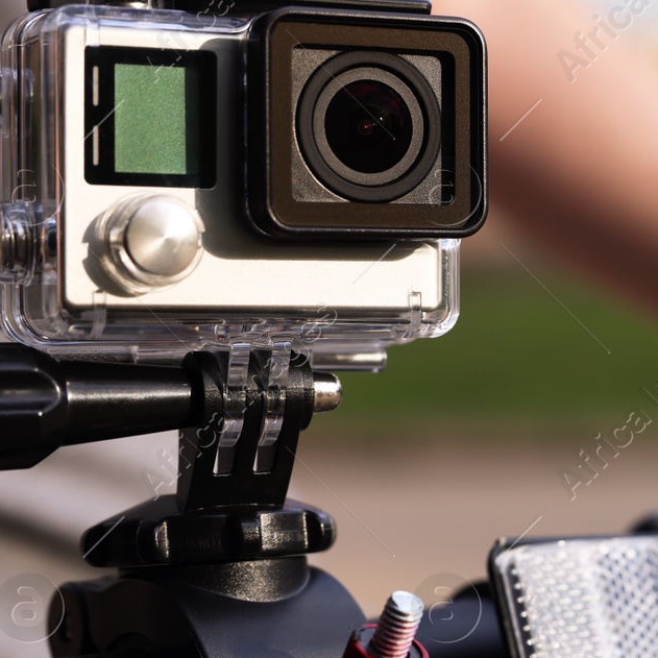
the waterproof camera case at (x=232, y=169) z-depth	35 centimetres.
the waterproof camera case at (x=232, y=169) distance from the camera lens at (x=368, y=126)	2 centimetres.
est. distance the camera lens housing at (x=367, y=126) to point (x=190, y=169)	3 centimetres.
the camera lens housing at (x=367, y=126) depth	35 centimetres.
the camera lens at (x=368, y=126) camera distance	35 centimetres.
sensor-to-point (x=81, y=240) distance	34 centimetres.
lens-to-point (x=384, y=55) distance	35 centimetres.
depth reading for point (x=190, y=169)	34 centimetres.
